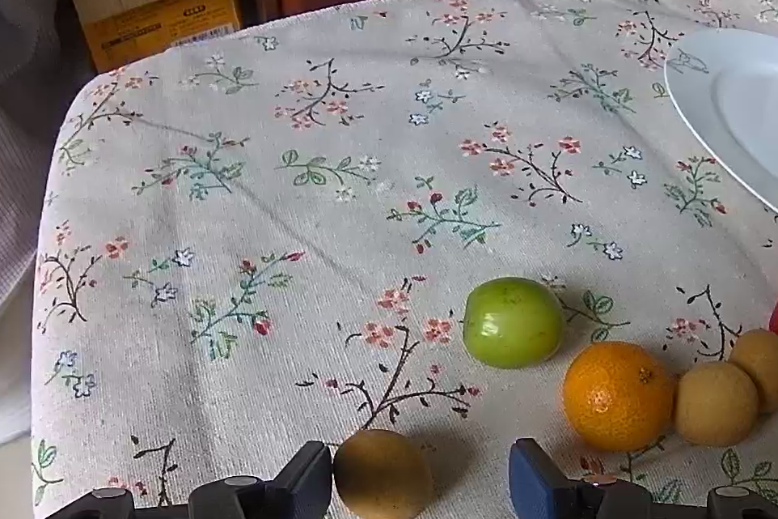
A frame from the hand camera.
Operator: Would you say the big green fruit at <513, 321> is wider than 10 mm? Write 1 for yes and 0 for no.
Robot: 1
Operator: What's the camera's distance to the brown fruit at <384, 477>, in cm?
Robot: 15.3 cm
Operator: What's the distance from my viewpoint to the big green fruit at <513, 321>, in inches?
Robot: 7.2 in
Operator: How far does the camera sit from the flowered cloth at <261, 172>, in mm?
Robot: 253 mm
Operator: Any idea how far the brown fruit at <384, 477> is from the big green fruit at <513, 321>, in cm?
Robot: 6.2 cm
